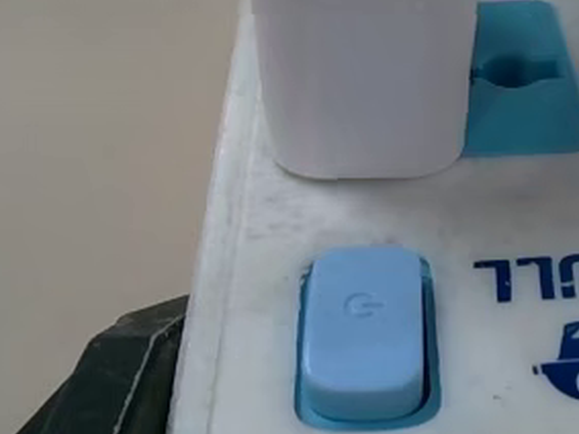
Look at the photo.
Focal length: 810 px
how far the surface at (383,369) from the surface at (86,387)
A rough figure will do.
Answer: 1 in.
What's the range from the camera to the surface at (459,250)? A rough figure will do.
Answer: 3 in.
quick q: the surface at (279,87) under 2.3 in from the cam? Yes or no?
Answer: No.
If I'm looking through this camera, how far away is the surface at (86,387)? A rough figure will do.
Answer: 3 in.
What distance separates the surface at (266,58) from the camera? A rough figure will do.
Answer: 3 in.
What's the depth of the surface at (383,369) in this frame? A rough figure will do.
Answer: 3 in.
